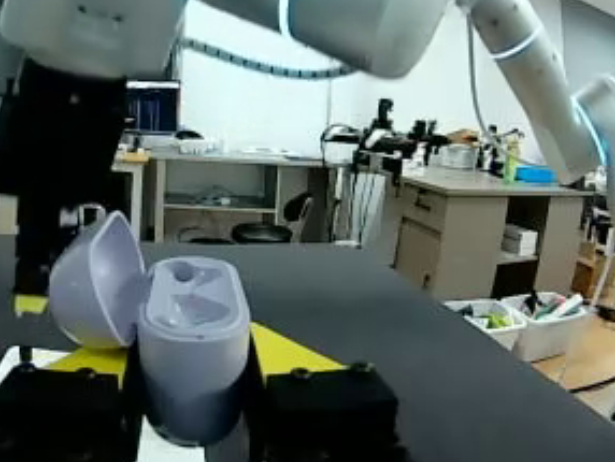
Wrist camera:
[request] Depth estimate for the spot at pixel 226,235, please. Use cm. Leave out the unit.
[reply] 269.7
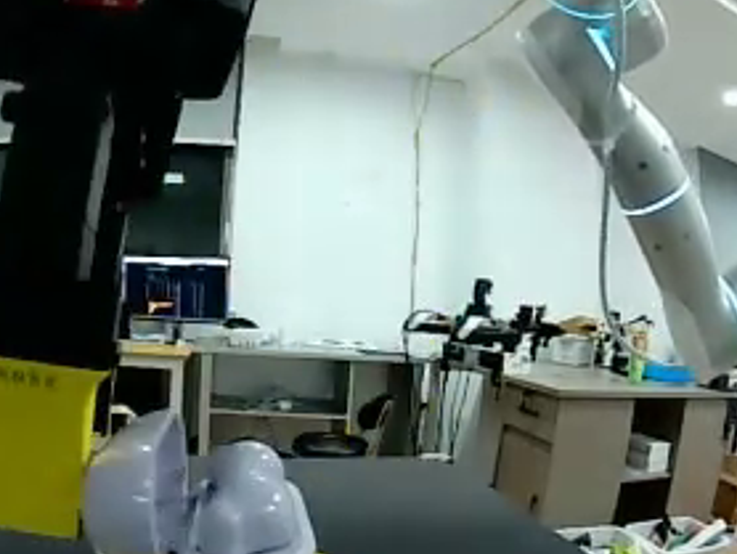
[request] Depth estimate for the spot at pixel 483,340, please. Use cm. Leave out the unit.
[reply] 213.2
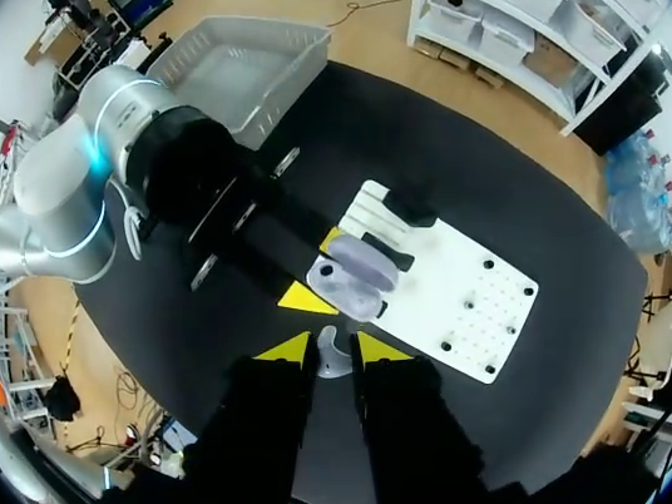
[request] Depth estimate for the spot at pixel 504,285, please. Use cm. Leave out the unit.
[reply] 30.6
